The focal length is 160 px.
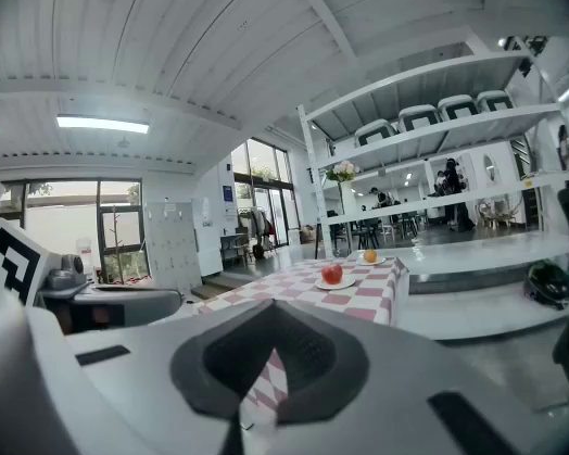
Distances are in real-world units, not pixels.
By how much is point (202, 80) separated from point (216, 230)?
2883 millimetres

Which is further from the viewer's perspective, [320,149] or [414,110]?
[320,149]

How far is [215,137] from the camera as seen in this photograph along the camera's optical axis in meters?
2.554

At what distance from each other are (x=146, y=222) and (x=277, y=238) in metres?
3.862

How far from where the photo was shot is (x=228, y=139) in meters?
2.632

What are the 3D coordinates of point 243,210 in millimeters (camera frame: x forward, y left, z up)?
(4500, 1143, 485)

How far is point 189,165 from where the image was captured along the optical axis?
3317 mm

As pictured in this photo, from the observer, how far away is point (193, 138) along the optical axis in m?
2.478

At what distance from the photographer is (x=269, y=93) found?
1840 mm

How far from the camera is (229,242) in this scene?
3879mm

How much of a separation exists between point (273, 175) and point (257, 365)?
592.2 centimetres

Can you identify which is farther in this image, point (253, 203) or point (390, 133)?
point (253, 203)

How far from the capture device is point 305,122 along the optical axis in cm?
118.6

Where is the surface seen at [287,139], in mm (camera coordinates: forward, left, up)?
(6040, -115, 3503)

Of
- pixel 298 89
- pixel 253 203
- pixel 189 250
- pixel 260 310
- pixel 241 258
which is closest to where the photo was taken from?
pixel 260 310

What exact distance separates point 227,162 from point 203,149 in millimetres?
1303

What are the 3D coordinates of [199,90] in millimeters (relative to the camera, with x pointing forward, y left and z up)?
(1534, 1061, 1704)

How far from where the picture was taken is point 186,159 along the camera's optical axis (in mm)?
3073

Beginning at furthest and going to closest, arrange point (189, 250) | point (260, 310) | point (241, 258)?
point (241, 258) > point (189, 250) > point (260, 310)

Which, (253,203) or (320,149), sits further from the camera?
(320,149)

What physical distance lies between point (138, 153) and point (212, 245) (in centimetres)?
246.0

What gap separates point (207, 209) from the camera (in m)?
3.469

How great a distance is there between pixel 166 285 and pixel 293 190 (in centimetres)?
512.3
